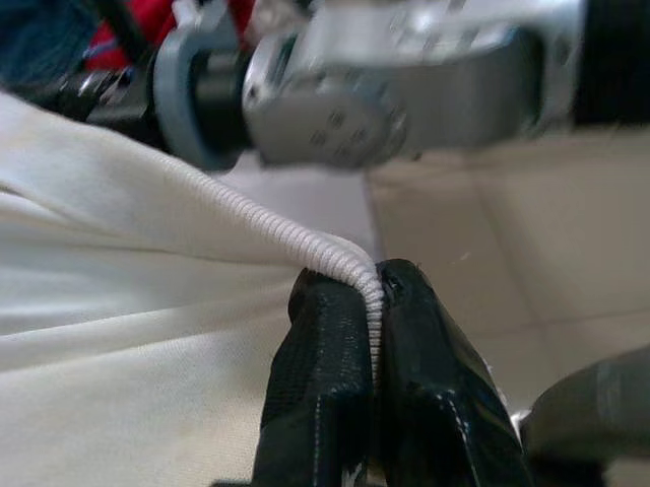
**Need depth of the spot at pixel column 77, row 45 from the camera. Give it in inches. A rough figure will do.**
about 17 in

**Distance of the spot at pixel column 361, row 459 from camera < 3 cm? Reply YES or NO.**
NO

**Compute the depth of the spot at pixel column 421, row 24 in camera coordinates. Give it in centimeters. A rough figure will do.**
about 14 cm

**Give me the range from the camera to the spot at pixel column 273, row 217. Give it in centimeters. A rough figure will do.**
about 9 cm

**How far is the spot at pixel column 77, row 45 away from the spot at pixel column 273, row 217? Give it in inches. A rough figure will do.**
about 19 in

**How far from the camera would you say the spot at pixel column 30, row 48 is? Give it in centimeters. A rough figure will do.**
about 45 cm

